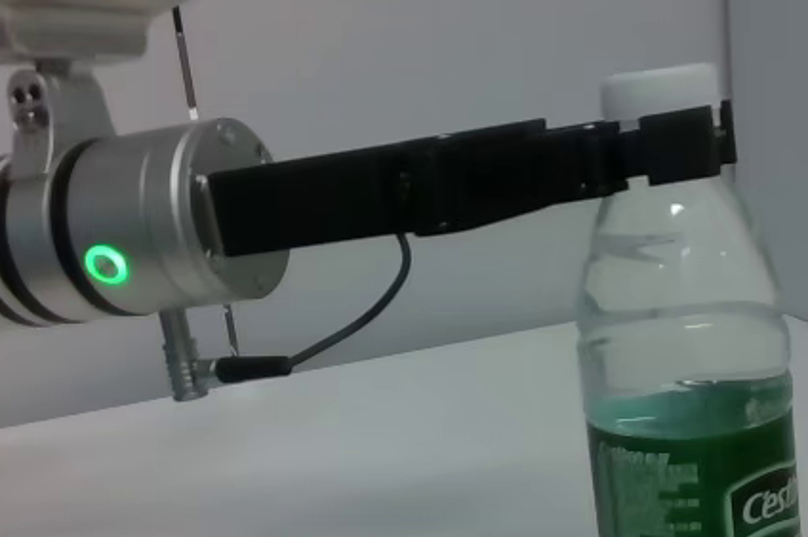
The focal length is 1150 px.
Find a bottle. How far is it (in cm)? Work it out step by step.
Pixel: (681, 324)
Opposite edges: (592, 458), (793, 445)
Apparent size = sqrt((793 - 592)**2 + (458 - 445)**2) = 201 px
Actual size ~ 5.6 cm
Distance from the camera = focal length * actual size / apparent size = 1150 * 5.6 / 201 = 32.0 cm
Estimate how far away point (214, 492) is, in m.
0.54
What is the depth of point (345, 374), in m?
0.69
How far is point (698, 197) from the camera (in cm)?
30.4
